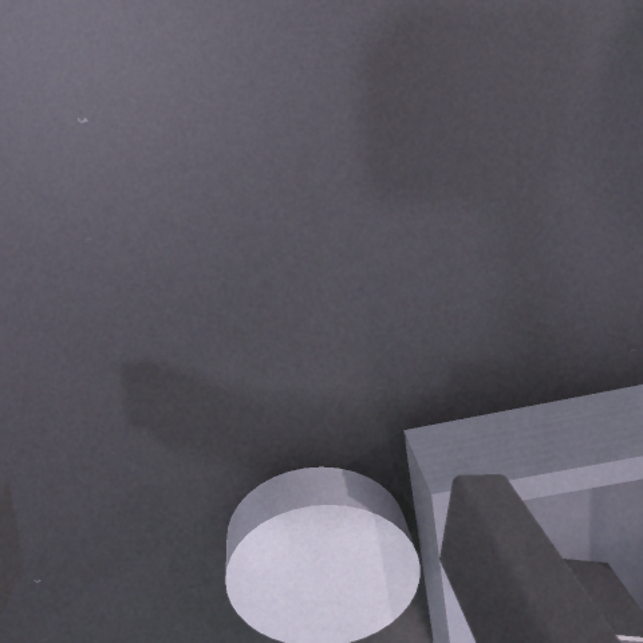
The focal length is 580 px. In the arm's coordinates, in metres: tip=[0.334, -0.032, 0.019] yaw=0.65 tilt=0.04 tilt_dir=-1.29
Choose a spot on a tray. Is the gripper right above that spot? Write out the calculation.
Tray: pixel (557, 464)
Spot straight below the gripper: (236, 366)
Gap right in the picture ~ 0.082 m
Gap up in the picture ~ -0.015 m
Picture right, in the arm's axes = (cos(yaw), sin(yaw)) = (cos(0.65), sin(0.65)) = (0.796, 0.605)
Picture up, in the arm's axes = (-sin(yaw), cos(yaw)) = (-0.605, 0.796)
Move = gap right * picture right + gap up * picture up = 0.082 * (0.796, 0.605) + (-0.015) * (-0.605, 0.796) = (0.074, 0.038) m
New position = tip + move = (0.334, -0.032) + (0.074, 0.038) = (0.408, 0.006) m
Distance to move = sqrt(0.074**2 + 0.038**2) = 0.083 m
Lined up (within 0.02 m)? 0.083 >= 0.02, so no
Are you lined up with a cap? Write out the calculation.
Cap: pixel (320, 557)
Spot straight below the gripper: (236, 366)
Gap right in the picture ~ 0.025 m
Gap up in the picture ~ -0.056 m
Picture right, in the arm's axes = (cos(yaw), sin(yaw)) = (cos(0.65), sin(0.65)) = (0.796, 0.605)
Picture up, in the arm's axes = (-sin(yaw), cos(yaw)) = (-0.605, 0.796)
Move = gap right * picture right + gap up * picture up = 0.025 * (0.796, 0.605) + (-0.056) * (-0.605, 0.796) = (0.054, -0.029) m
New position = tip + move = (0.334, -0.032) + (0.054, -0.029) = (0.388, -0.061) m
Distance to move = sqrt(0.054**2 + (-0.029)**2) = 0.061 m
Lined up (within 0.02 m)? 0.061 >= 0.02, so no
